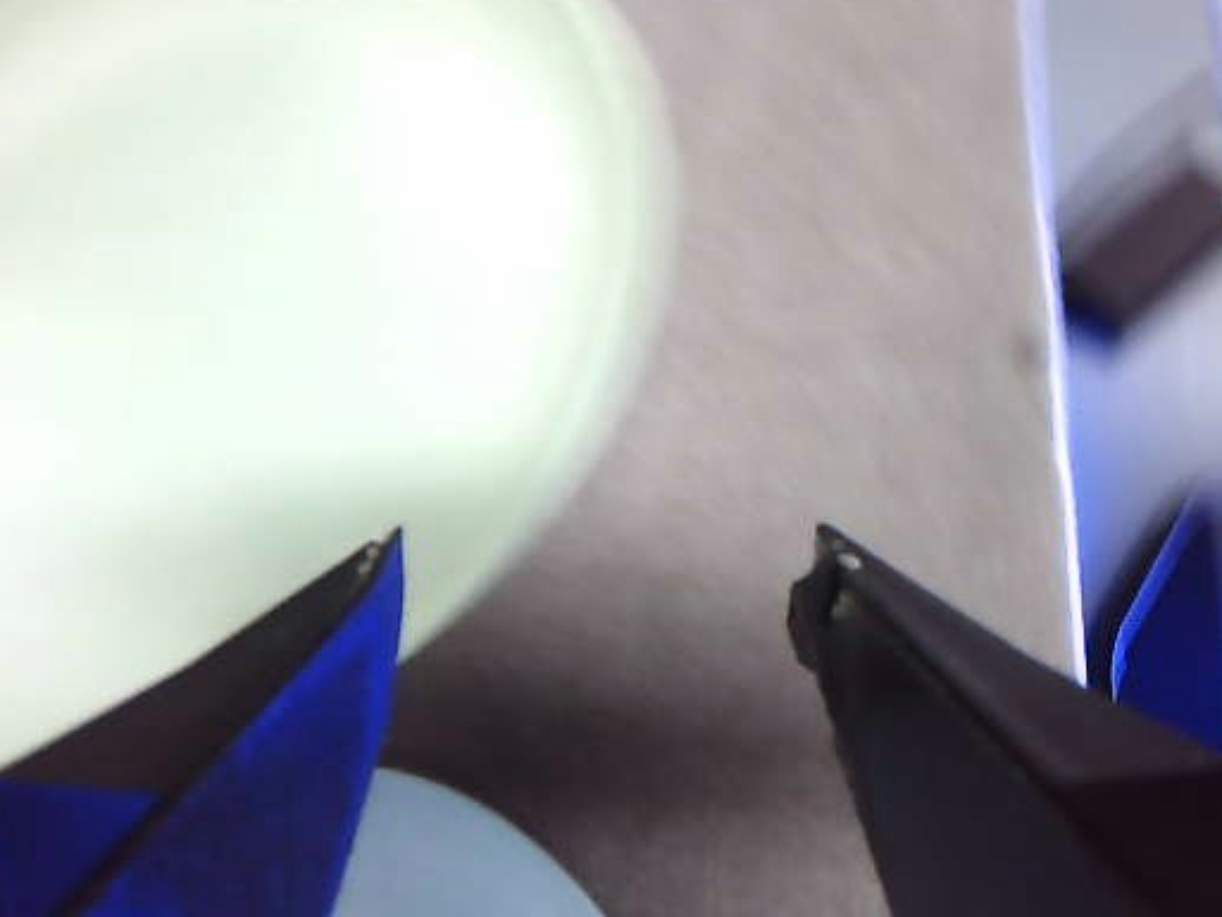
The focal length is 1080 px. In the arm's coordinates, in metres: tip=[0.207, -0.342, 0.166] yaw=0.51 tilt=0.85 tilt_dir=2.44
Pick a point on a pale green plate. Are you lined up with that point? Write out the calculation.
Pale green plate: at (189, 167)
Spot straight below the gripper: (850, 699)
Offset right in the picture ≈ -0.140 m
Offset up in the picture ≈ 0.127 m
Picture right, in the arm's axes = (cos(yaw), sin(yaw)) = (cos(0.51), sin(0.51)) = (0.873, 0.488)
Picture up, in the arm's axes = (-sin(yaw), cos(yaw)) = (-0.488, 0.873)
Move = offset right × picture right + offset up × picture up = -0.140 × (0.873, 0.488) + 0.127 × (-0.488, 0.873) = (-0.184, 0.043) m
New position = tip + move = (0.207, -0.342) + (-0.184, 0.043) = (0.023, -0.299) m
Length of the move = √((-0.184)² + 0.043²) = 0.189 m
Lined up (within 0.02 m)? 0.189 ≥ 0.02, so no
